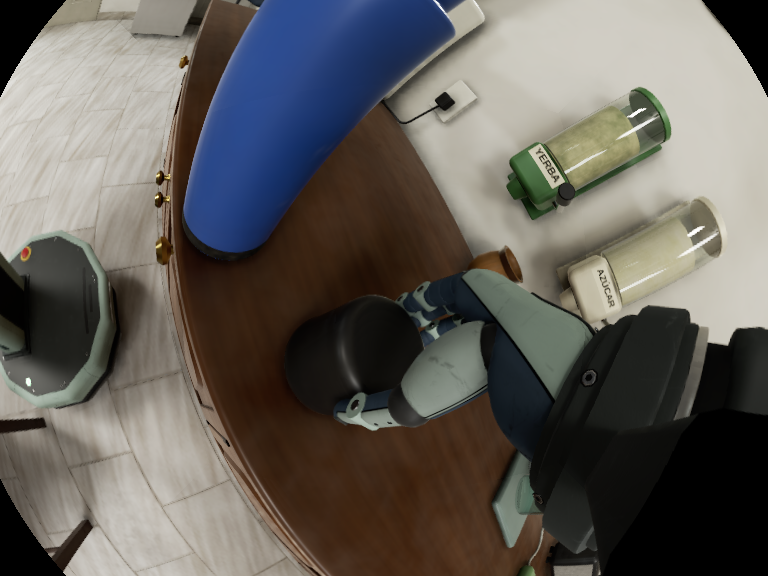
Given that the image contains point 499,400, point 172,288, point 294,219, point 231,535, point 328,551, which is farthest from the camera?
point 231,535

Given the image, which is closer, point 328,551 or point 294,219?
point 328,551

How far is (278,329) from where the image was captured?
0.18 meters

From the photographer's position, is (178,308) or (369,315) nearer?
(369,315)

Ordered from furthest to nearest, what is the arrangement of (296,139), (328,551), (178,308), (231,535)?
(231,535) → (178,308) → (328,551) → (296,139)

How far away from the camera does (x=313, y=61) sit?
6.1 centimetres

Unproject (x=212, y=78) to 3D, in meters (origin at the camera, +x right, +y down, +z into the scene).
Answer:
(-0.221, -0.270, 0.202)

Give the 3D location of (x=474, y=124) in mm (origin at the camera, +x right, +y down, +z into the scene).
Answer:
(192, -347, 449)

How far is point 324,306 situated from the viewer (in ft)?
0.70

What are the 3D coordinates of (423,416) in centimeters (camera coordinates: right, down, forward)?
(1.4, 4.6, 8.3)

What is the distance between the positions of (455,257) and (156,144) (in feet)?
5.01

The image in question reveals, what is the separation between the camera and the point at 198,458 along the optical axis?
0.59 m

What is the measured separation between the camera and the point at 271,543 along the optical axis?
1.900 feet

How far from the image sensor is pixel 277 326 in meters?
0.18

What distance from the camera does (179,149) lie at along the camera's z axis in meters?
0.16

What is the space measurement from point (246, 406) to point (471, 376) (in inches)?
5.55

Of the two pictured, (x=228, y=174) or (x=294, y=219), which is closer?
(x=228, y=174)

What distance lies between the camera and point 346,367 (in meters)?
0.12

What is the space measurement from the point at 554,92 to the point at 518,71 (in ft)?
0.30

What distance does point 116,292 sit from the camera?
1.911ft

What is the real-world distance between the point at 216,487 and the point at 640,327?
1098 millimetres

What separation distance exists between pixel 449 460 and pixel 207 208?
12.49 inches

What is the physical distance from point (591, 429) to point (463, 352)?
0.155 feet
